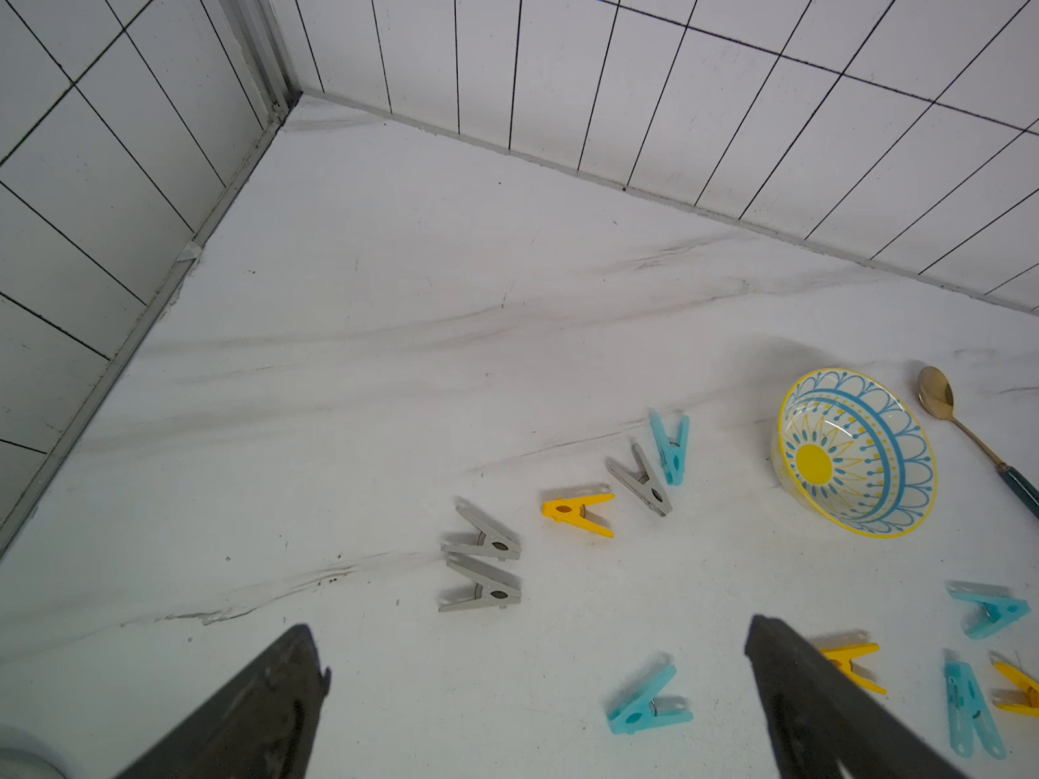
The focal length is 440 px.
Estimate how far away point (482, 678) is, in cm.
28.8
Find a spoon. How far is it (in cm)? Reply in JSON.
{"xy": [933, 382], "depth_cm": 40.9}
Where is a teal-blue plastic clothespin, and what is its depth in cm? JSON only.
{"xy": [669, 447], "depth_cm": 35.4}
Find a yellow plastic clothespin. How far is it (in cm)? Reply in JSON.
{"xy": [1037, 702], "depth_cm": 32.4}
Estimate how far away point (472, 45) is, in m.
0.41
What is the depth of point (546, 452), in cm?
34.9
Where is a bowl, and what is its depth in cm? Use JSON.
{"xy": [851, 450], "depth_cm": 36.6}
